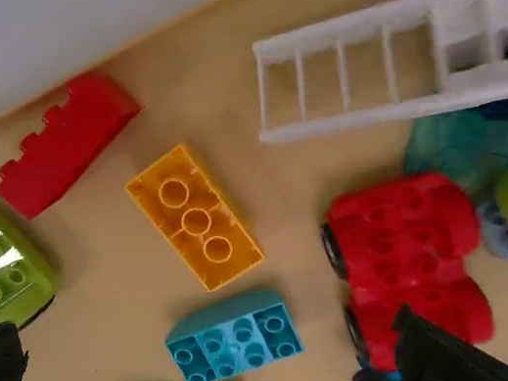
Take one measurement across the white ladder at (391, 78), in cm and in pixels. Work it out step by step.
Actual span ≈ 4.4 cm
Opposite edges: (374, 6), (401, 119)
Apparent span = √((401 − 374)² + (119 − 6)²) = 116 px
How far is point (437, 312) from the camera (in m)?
0.177
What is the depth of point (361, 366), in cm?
20.6
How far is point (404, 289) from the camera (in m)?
0.177
